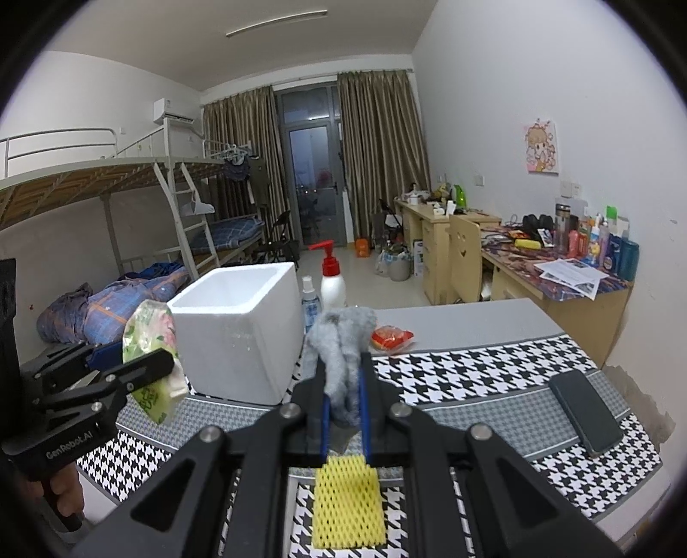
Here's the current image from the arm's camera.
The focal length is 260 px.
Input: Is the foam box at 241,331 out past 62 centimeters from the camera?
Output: No
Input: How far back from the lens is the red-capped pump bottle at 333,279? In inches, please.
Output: ~15.2 inches
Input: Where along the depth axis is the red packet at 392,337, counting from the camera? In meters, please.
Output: ~0.432 meters
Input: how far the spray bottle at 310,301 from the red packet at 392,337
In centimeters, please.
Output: ~15.4 centimeters
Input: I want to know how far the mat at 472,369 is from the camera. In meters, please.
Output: ~0.363 meters
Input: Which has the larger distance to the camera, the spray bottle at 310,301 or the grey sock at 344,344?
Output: The spray bottle
